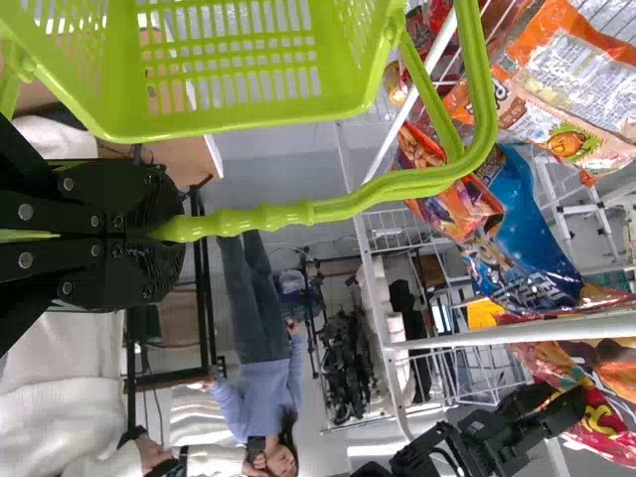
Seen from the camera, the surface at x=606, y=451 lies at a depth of 19.8 in.
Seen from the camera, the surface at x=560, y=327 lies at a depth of 10.0 in.
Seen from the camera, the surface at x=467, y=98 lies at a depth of 16.8 in.
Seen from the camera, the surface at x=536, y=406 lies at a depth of 20.7 in.
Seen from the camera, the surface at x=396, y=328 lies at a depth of 109.1 in.
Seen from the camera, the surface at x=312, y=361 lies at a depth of 121.2 in.
